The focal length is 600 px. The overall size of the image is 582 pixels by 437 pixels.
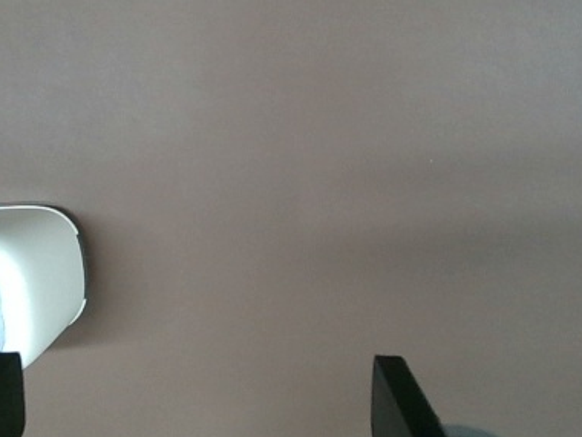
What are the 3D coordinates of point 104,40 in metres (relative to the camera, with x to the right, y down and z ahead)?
(-0.194, -0.185, 0.589)

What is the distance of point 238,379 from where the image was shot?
0.66 meters

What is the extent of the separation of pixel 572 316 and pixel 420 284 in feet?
0.55

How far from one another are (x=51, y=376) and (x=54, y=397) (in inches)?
0.96

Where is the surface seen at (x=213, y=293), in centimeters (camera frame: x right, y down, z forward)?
(-8.4, 7.9, 64.0)

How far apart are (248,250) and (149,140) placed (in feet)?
0.52

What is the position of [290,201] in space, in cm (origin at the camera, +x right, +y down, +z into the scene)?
(-0.2, -1.9, 63.1)

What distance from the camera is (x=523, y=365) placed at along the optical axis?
0.68m

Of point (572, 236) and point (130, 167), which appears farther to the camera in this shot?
point (572, 236)

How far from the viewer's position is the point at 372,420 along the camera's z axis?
0.508ft

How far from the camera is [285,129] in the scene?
61.8 cm

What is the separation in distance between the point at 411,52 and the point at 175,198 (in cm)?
28.9

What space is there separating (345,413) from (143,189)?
0.33m

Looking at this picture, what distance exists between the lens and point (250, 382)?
65.8 cm

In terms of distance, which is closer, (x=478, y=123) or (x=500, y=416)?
(x=478, y=123)

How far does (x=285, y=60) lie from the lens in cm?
60.7

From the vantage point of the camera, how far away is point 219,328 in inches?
25.46

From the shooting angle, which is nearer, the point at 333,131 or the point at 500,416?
the point at 333,131

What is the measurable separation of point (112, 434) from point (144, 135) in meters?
0.33

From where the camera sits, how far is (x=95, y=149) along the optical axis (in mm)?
606

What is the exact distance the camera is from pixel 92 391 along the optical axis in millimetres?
647
